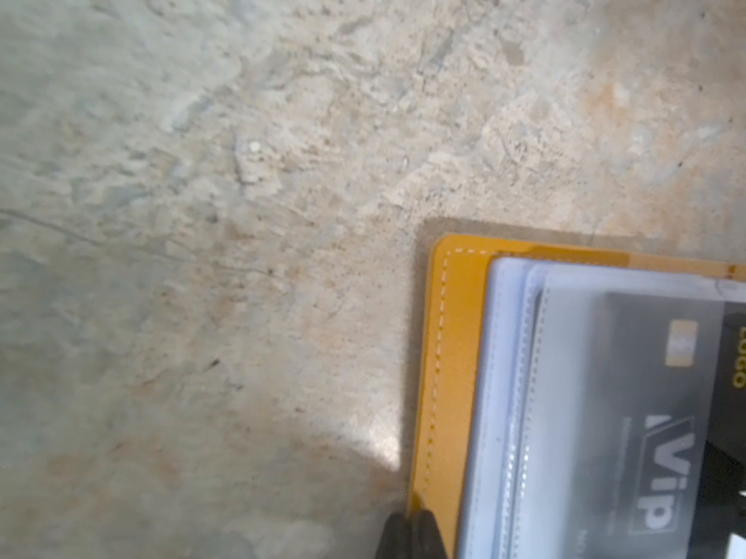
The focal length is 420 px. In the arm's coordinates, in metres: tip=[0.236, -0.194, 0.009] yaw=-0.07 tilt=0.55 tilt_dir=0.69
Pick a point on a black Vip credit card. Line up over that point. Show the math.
Black Vip credit card: at (677, 353)
Going straight down, the gripper lands at: (413, 527)
Offset right in the picture ≈ 0.066 m
Offset up in the picture ≈ 0.035 m
Picture right, in the arm's axes = (cos(yaw), sin(yaw)) = (cos(-0.07), sin(-0.07)) = (0.998, -0.070)
Picture up, in the arm's axes = (-sin(yaw), cos(yaw)) = (0.070, 0.998)
Move = offset right × picture right + offset up × picture up = 0.066 × (0.998, -0.070) + 0.035 × (0.070, 0.998) = (0.068, 0.030) m
New position = tip + move = (0.236, -0.194) + (0.068, 0.030) = (0.304, -0.164) m
Length of the move = √(0.068² + 0.030²) = 0.074 m
Lined up before moving (within 0.02 m)? 0.074 ≥ 0.02, so no
